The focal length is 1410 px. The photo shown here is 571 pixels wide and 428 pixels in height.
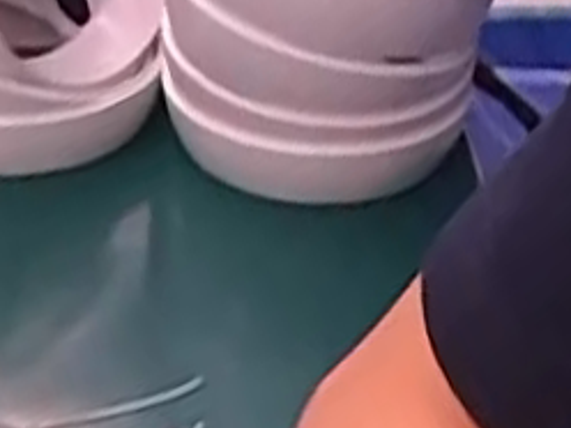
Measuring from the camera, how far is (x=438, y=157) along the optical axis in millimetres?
548

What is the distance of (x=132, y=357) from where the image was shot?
1.431ft

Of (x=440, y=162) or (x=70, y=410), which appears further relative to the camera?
(x=440, y=162)

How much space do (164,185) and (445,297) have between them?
0.222 m

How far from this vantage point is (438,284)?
331 millimetres

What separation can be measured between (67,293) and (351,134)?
0.386 ft

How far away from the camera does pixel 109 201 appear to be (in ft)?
1.719

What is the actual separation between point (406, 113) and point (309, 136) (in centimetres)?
3.8

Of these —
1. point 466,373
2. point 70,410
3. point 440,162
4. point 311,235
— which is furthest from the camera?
point 440,162

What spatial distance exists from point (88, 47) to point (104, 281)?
12.5cm

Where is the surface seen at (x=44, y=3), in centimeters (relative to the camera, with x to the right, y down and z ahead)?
(-11.2, -9.9, 66.4)

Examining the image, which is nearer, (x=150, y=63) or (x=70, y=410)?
(x=70, y=410)

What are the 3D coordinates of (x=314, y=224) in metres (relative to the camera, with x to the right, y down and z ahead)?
(0.010, 0.004, 0.504)

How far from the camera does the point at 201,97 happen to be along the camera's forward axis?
51.1cm

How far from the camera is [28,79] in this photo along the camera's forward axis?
516mm

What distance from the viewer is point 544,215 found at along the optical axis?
0.308 metres

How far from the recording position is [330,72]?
0.509m

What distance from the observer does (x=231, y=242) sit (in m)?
0.494

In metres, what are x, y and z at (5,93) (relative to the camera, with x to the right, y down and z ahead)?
(-0.101, -0.044, 0.513)

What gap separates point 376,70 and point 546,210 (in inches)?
8.49

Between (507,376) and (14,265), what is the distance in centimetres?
22.4

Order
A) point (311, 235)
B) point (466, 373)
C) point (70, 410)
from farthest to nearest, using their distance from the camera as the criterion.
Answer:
point (311, 235) → point (70, 410) → point (466, 373)
